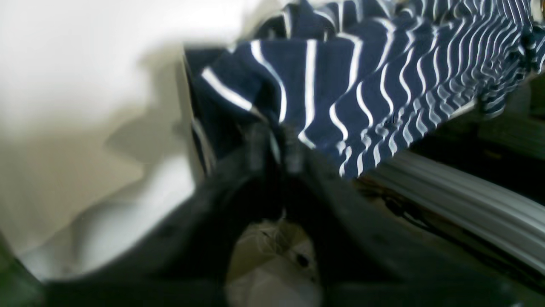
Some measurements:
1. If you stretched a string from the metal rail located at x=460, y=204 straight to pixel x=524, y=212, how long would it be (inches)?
2.9 inches
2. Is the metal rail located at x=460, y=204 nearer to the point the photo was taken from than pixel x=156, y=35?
no
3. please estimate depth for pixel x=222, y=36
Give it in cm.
15.7 centimeters
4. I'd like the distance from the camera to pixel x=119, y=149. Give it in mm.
153 millimeters
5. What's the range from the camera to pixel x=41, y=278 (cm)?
16.1 centimeters
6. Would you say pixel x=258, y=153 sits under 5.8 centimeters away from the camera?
no
